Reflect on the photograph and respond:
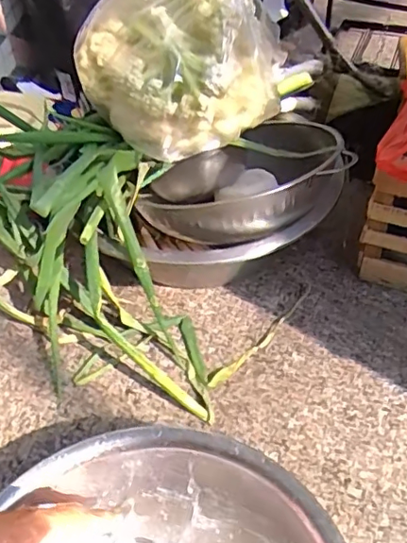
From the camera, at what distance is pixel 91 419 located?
2.197 ft

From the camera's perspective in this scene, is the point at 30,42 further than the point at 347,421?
Yes

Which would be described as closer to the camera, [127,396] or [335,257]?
[127,396]

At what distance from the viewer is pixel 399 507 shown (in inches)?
22.35

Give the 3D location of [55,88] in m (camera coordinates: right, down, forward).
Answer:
(-0.320, -0.395, 1.232)

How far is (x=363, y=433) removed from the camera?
0.63 metres

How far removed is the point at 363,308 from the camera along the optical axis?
778 millimetres

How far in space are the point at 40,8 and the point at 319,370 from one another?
985 mm

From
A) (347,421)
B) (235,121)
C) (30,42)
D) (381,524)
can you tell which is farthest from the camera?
(30,42)

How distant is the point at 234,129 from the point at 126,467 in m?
0.43

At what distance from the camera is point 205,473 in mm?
539

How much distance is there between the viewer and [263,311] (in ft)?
2.59

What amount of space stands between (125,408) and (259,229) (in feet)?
0.93

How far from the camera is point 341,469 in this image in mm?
604

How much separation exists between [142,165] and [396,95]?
47.0 centimetres

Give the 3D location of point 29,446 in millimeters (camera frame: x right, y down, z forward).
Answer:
(-205, 207, 649)

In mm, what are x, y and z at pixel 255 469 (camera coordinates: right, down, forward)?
(49, 187, 507)

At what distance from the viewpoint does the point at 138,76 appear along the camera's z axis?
687 mm

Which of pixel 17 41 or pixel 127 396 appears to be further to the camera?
pixel 17 41

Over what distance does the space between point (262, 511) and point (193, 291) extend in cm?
36.7

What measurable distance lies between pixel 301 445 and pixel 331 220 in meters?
0.44

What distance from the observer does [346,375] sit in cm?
69.3

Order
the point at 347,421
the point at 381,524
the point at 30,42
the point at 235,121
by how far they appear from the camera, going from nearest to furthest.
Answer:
1. the point at 381,524
2. the point at 347,421
3. the point at 235,121
4. the point at 30,42
